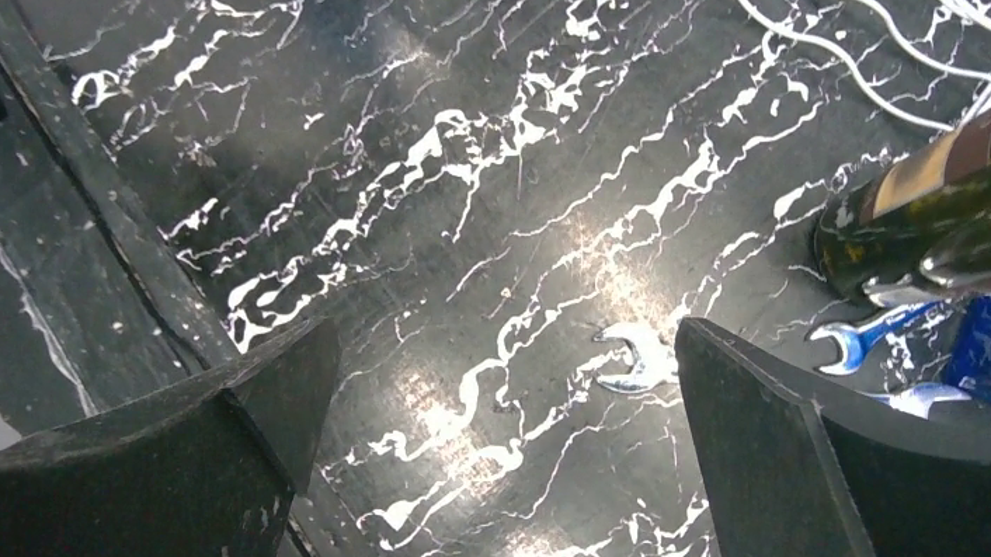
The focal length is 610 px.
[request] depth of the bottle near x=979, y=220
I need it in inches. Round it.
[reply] From the viewpoint of this photo, the bottle near x=979, y=220 is 9 inches away.
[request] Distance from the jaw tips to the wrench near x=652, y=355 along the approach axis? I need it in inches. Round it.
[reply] For the fingertips to be even with the wrench near x=652, y=355, the arm must advance 4 inches.
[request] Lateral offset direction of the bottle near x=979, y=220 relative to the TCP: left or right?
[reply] The side of the gripper that the bottle near x=979, y=220 is on is the right.
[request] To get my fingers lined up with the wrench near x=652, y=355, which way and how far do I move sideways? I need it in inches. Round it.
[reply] The left/right gap between the gripper fingers and the wrench near x=652, y=355 measures 3 inches right.
